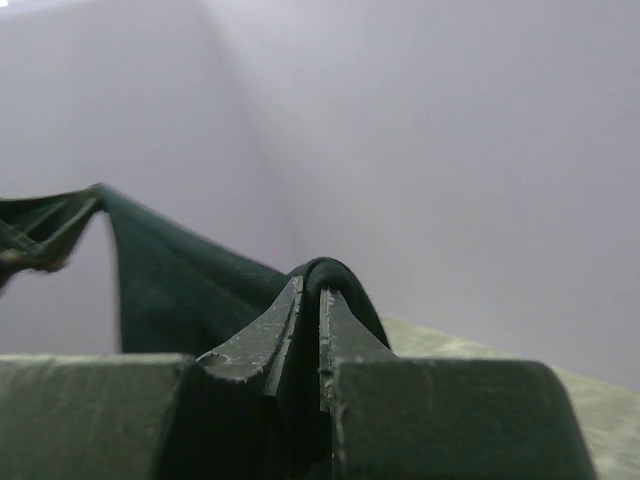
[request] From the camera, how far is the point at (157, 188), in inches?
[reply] 32.5 in.
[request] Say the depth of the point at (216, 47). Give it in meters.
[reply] 0.875 m.
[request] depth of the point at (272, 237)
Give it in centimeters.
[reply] 106.8 cm.
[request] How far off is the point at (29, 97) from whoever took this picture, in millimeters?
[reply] 660 mm.
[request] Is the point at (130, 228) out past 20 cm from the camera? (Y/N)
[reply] Y.
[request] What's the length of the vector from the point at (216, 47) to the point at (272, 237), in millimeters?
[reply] 478 mm.
